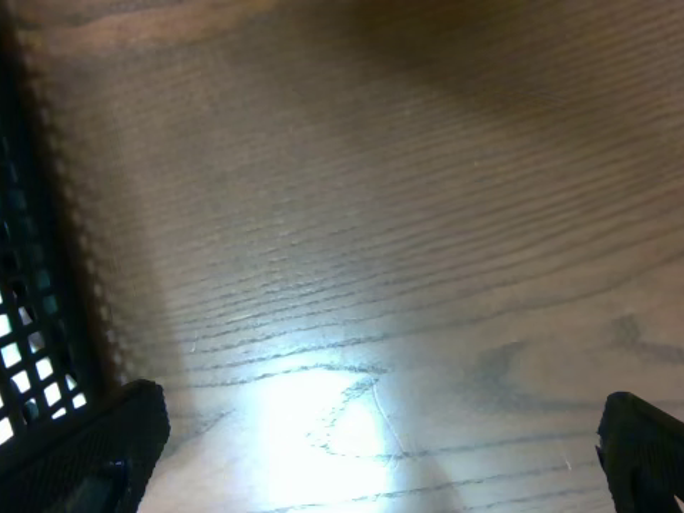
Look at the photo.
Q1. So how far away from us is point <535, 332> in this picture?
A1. 23.0 centimeters

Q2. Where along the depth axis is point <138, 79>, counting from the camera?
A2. 22.4 centimeters

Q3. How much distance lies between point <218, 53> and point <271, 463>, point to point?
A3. 21.1 centimeters

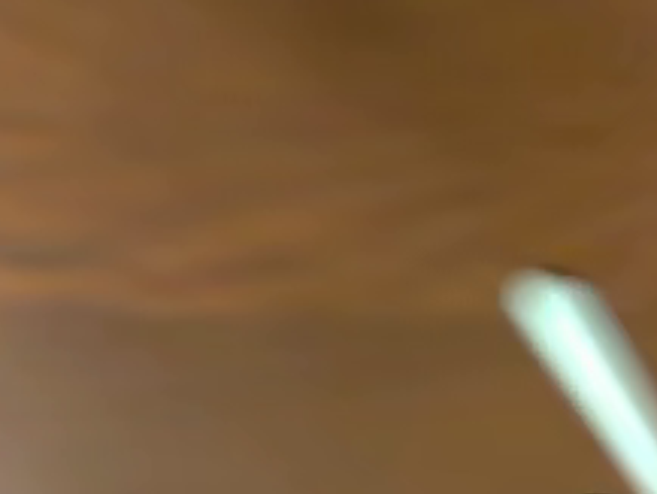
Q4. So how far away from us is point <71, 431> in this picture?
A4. 33.5 centimeters

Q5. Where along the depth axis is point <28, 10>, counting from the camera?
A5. 34.0 centimeters

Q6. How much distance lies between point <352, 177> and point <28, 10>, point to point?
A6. 13.3 centimeters

